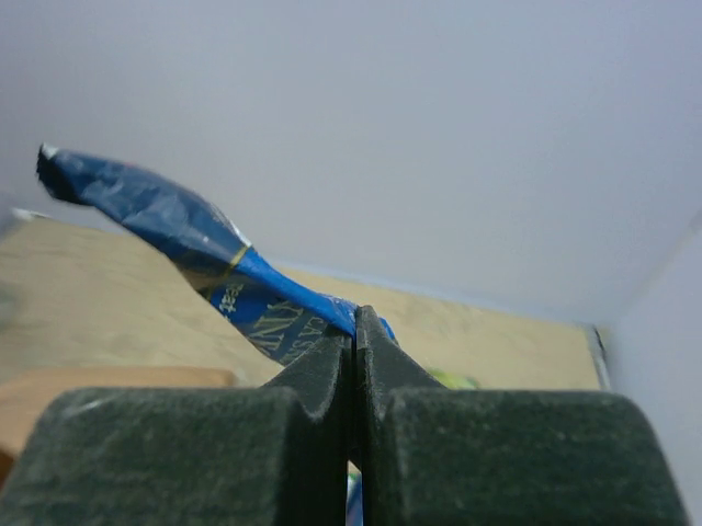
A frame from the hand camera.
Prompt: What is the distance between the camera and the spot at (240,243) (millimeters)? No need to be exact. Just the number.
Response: 122

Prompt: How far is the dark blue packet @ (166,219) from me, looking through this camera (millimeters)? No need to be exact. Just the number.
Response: 114

